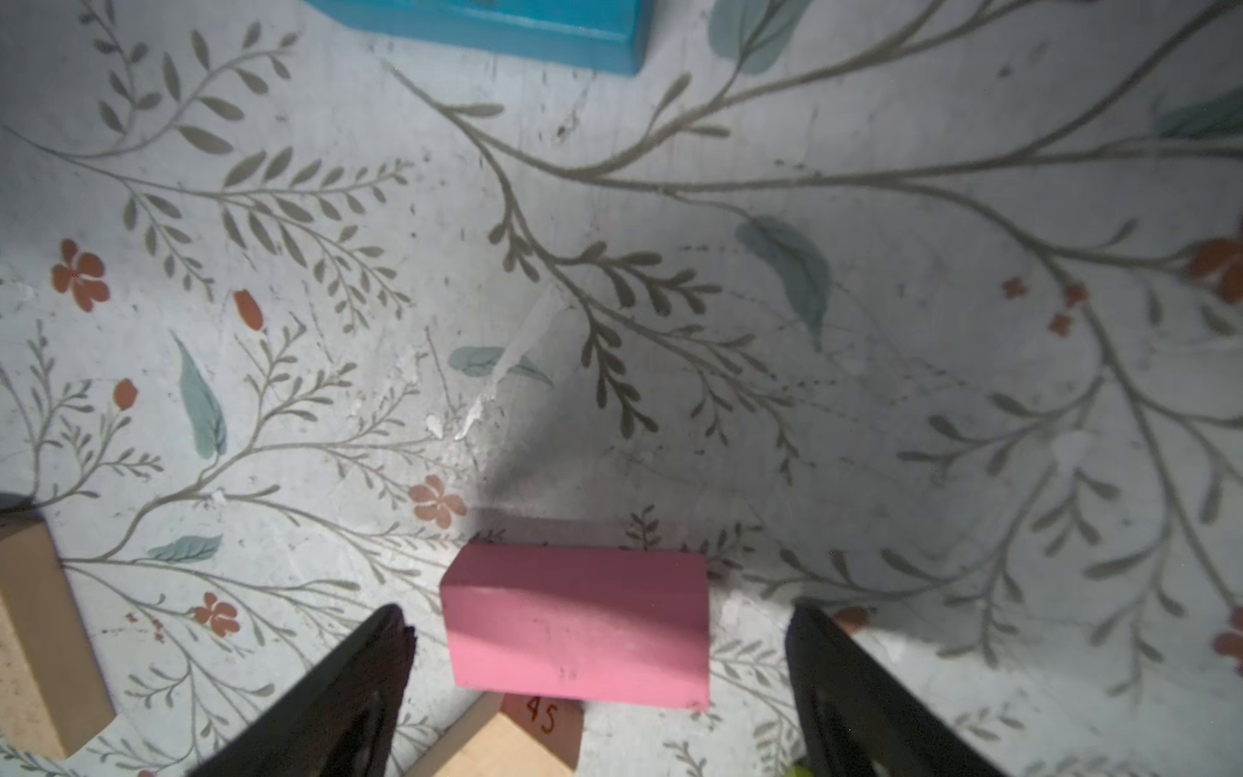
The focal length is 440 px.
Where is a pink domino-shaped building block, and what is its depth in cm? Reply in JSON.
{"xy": [563, 621], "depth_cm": 9.4}
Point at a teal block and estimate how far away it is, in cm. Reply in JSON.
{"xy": [584, 33], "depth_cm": 6.8}
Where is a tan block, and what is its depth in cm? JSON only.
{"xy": [515, 735], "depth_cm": 10.9}
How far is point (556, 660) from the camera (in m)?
0.096
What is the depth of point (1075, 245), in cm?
7.7
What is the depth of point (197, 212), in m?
0.101
